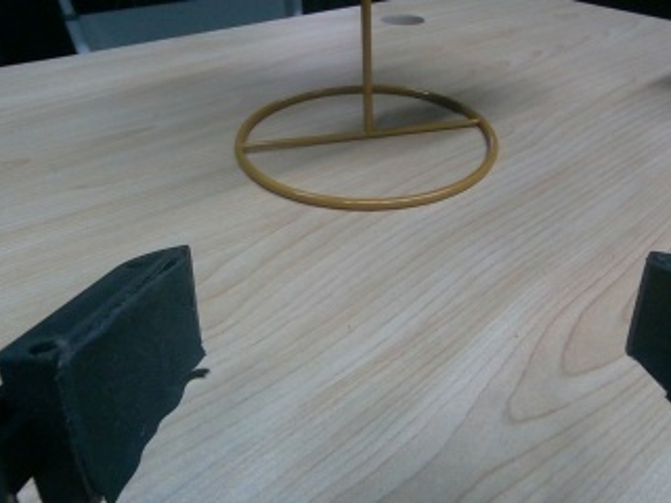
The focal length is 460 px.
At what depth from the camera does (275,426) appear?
0.452 ft

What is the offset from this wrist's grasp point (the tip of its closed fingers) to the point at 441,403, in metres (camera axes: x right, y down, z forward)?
(0.014, 0.041, 0.028)

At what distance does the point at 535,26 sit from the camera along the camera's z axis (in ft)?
1.577

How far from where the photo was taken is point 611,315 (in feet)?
0.535

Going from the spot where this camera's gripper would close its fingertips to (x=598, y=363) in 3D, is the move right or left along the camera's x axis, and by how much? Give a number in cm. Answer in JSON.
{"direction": "right", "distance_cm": 7.0}

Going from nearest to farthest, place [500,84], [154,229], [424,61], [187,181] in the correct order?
[154,229]
[187,181]
[500,84]
[424,61]

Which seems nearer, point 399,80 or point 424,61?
point 399,80

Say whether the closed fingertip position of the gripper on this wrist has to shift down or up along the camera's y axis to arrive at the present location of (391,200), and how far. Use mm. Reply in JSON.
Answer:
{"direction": "up", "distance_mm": 32}

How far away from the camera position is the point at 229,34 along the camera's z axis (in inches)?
18.66

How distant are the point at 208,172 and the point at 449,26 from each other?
363 millimetres

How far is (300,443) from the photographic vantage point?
0.133m

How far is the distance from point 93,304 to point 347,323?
108 mm

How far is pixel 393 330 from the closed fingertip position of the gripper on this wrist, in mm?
57

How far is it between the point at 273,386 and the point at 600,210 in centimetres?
17.7

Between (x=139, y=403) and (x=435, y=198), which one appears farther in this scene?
(x=435, y=198)

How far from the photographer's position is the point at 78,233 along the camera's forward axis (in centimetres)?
21.8

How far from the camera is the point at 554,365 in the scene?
0.148 metres

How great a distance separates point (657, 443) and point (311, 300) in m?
0.121

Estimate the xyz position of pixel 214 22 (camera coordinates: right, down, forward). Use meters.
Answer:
(-0.423, -0.813, 1.633)

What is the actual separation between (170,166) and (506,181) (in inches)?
7.36

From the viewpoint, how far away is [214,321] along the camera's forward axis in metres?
0.172

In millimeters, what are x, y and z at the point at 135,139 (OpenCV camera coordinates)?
(-125, -71, 295)

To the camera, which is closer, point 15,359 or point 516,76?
point 15,359

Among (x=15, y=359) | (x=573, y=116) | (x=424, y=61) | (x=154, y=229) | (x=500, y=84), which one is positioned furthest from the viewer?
(x=424, y=61)

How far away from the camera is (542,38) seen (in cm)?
44.4

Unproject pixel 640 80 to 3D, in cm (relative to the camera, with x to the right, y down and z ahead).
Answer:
(25.0, -14.0, 35.2)

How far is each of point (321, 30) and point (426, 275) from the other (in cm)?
38.7
